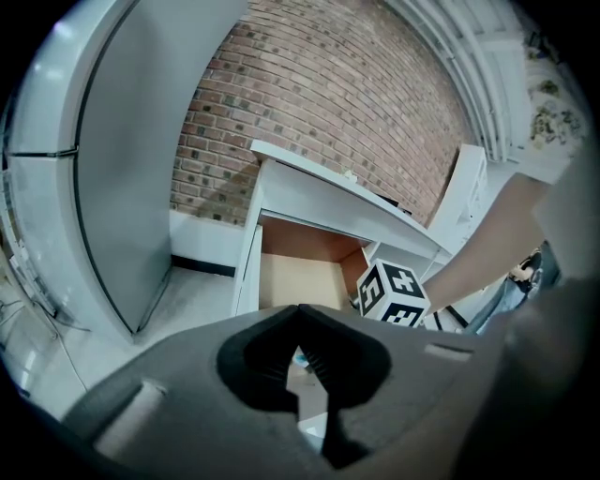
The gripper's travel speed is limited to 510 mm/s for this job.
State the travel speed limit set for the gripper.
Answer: The gripper's travel speed limit is 510 mm/s.
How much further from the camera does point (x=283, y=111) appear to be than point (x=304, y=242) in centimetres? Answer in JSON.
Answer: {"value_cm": 23.1}
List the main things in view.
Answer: Brick wall, open drawer, patterned cube, bare arm, gripper
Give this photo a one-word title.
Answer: Workspace
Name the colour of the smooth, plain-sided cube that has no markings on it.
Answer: The cube has black-and-white markings
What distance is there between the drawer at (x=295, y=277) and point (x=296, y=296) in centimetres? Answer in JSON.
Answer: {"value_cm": 4.8}
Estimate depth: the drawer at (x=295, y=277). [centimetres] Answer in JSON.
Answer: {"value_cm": 35.5}
